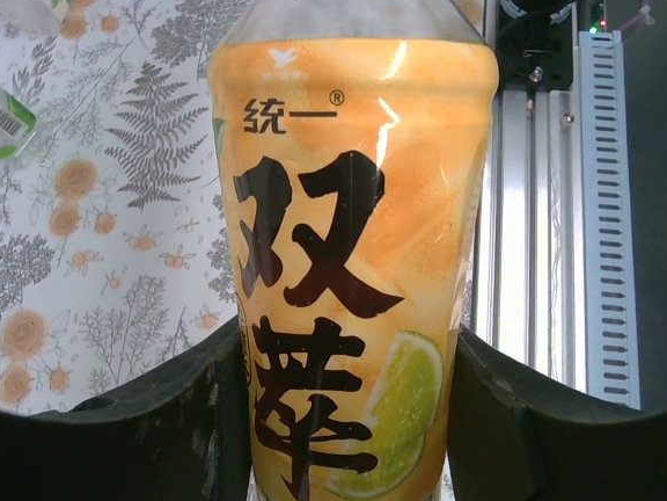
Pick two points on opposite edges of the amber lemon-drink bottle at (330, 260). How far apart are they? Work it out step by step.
Real span ≈ 4.9 cm
Opposite edges: (232, 260), (468, 260)
Span in pixels = 468 - 232 = 236 px
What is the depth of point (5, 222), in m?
0.416
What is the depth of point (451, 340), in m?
0.099
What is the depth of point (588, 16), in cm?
44.9
